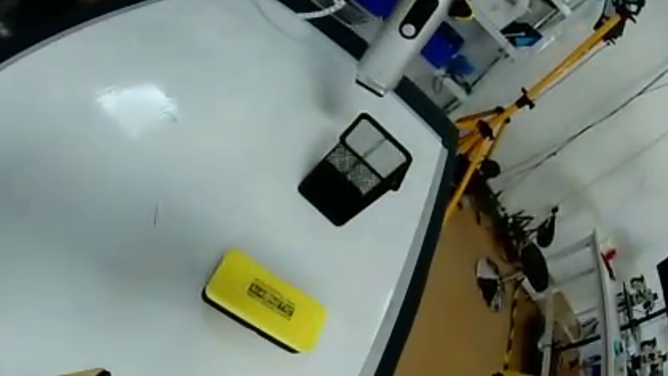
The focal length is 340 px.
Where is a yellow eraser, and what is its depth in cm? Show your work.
Location: (252, 295)
Endpoints: (216, 272), (318, 336)
Apparent size = sqrt((318 - 216)^2 + (336 - 272)^2) = 120 px
Physical size: about 10.5 cm
Depth = focal length * physical size / apparent size = 340 * 10.5 / 120 = 29.8 cm
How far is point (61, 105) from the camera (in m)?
0.283
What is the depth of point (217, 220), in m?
0.326
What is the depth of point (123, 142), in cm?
30.7
